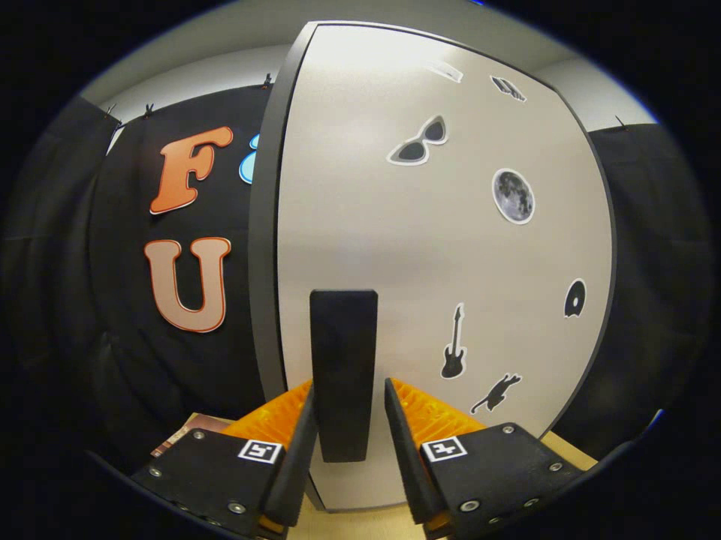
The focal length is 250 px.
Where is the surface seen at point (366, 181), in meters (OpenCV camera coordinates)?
(0.004, -0.062, 0.142)

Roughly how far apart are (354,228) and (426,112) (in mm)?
120

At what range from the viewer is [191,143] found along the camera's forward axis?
56.0cm

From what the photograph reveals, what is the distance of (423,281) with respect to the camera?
0.15 meters

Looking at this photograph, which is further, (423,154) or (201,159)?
(201,159)

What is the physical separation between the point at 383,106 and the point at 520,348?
0.24 m

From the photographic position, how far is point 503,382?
172mm

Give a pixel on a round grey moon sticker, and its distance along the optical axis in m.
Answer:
[514,195], 0.157 m

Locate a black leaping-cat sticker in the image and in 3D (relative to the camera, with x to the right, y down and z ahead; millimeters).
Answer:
[496, 393], at (126, 127, 172)

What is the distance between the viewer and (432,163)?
0.15 meters

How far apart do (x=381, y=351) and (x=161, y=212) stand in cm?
79.2

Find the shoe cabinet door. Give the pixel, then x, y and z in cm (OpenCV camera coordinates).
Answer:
(437, 247), at (4.9, -1.6, 15.1)

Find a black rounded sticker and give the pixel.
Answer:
(574,299)

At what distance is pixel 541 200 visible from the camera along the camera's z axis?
16.2cm

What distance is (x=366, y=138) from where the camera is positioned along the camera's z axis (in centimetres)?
13.9

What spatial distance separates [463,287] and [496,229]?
0.182 ft

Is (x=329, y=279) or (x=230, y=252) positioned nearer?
(x=329, y=279)

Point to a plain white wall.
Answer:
(197, 75)

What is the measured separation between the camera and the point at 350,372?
117 mm

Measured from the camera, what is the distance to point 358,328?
115 mm

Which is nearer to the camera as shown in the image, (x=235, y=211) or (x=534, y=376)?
(x=534, y=376)

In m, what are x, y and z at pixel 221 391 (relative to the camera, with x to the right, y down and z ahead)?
(-0.420, 0.421, 0.572)

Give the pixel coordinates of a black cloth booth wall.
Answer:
[116, 315]
